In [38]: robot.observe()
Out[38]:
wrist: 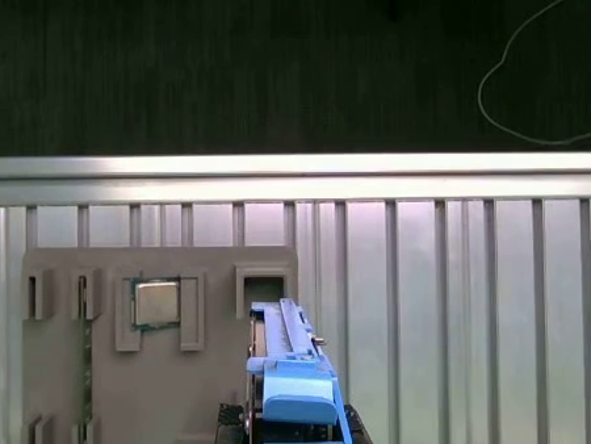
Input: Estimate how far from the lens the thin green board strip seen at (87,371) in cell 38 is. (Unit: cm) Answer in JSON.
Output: {"result_cm": 38}
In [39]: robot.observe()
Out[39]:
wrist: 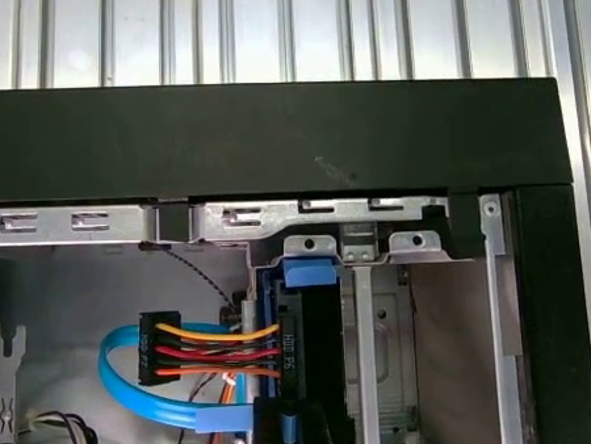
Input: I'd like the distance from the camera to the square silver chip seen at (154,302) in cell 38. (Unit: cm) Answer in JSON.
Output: {"result_cm": 38}
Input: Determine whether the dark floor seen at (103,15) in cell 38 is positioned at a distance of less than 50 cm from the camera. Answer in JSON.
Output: {"result": false}
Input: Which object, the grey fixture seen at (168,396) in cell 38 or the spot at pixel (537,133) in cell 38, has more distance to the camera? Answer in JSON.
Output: {"result": "spot at pixel (537,133) in cell 38"}
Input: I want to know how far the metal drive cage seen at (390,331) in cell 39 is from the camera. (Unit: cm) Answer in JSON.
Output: {"result_cm": 33}
